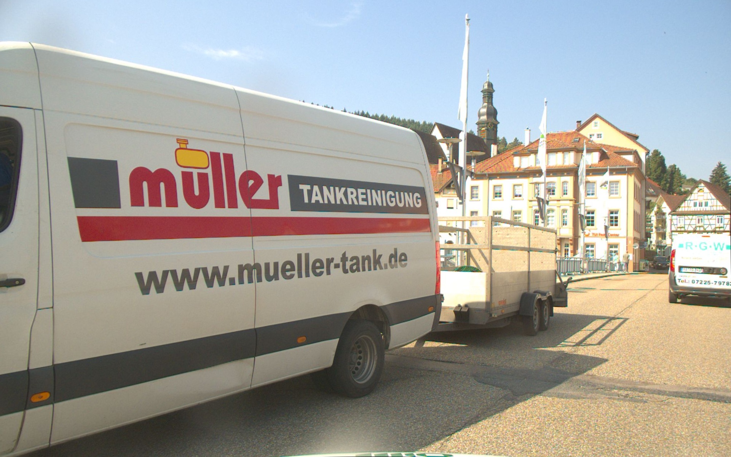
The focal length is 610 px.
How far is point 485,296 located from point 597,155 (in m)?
64.0

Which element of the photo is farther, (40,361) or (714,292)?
(714,292)

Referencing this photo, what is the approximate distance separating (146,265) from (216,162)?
91 cm

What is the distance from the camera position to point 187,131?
4304 mm

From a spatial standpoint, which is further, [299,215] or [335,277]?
[335,277]

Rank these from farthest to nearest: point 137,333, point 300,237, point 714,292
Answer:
point 714,292 > point 300,237 > point 137,333

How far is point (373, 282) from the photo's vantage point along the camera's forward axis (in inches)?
227

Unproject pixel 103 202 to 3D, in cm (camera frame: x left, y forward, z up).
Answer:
(161, 370, 13)

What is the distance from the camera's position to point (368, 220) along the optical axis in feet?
19.1

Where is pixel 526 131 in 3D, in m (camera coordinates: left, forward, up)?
(-19.32, 76.64, 11.14)

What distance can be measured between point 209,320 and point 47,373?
1.13 meters

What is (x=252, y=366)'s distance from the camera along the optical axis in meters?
4.63

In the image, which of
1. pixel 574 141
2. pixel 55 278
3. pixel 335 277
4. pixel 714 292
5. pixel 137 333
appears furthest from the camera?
pixel 574 141

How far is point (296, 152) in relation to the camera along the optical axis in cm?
510

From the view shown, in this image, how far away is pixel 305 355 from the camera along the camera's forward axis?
5.06 meters

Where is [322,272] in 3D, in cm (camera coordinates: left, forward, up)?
(41, 521, -38)

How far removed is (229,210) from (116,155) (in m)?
0.91

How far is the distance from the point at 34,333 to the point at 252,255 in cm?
164

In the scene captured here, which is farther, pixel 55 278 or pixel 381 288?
pixel 381 288

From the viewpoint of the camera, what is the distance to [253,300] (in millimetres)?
4608

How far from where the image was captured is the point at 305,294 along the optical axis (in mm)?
5049

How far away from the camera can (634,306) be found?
591 inches

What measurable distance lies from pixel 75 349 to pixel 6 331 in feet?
1.30
